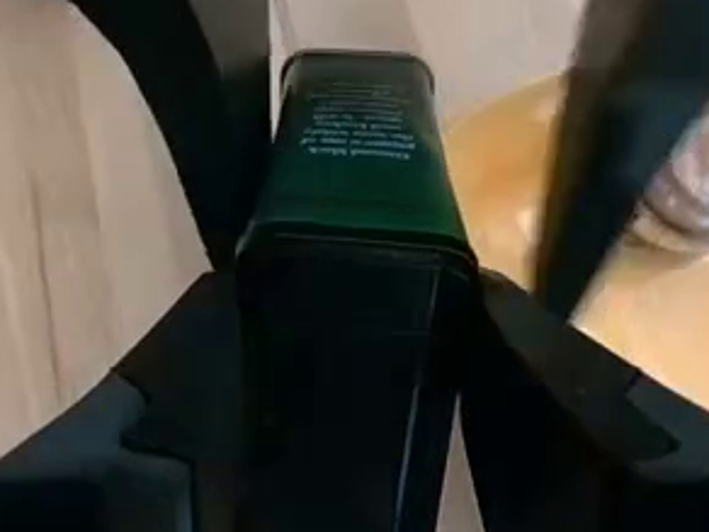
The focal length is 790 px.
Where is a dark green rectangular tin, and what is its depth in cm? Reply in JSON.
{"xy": [341, 273], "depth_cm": 9.7}
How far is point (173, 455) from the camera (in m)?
0.059
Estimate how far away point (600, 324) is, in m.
0.276
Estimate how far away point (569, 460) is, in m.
0.065
